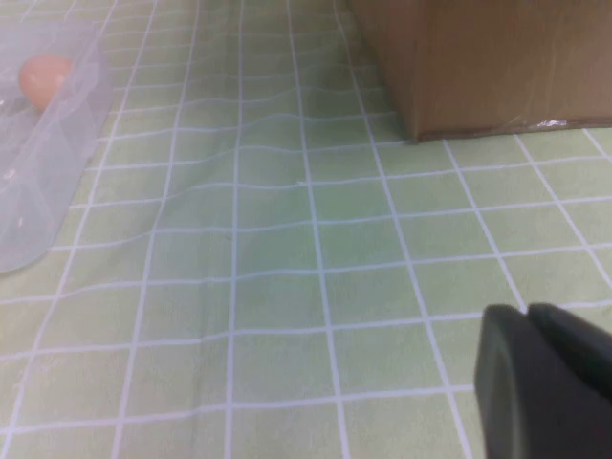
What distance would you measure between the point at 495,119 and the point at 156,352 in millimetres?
265

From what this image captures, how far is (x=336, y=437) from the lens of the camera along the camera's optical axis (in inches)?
9.40

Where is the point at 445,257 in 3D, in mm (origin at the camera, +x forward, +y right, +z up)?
(314, 80, -12)

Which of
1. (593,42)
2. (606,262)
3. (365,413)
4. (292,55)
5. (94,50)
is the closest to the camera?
(365,413)

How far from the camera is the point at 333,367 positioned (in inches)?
10.43

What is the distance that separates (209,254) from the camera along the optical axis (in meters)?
0.329

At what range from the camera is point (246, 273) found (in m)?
0.315

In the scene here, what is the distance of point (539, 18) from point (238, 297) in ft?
0.773

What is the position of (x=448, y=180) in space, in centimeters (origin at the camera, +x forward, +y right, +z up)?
(36.5, 9.5, 3.5)

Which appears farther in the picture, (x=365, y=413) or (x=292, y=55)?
(x=292, y=55)

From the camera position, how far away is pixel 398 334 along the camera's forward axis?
0.277 meters

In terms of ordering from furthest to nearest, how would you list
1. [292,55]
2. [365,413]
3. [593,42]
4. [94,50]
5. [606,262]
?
[292,55]
[94,50]
[593,42]
[606,262]
[365,413]

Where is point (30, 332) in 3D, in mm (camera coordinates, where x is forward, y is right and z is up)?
(295, -136, -49)

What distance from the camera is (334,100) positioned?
17.87 inches

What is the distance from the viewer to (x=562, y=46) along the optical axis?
0.350 meters

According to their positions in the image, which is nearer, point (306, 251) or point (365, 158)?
point (306, 251)

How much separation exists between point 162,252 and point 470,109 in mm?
219

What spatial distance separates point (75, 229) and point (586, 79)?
0.333 m

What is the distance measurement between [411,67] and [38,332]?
0.269 m

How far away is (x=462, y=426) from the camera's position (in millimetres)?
239

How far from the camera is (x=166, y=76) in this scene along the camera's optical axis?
1.669 ft

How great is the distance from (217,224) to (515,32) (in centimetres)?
21.0

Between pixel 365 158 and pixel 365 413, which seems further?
pixel 365 158
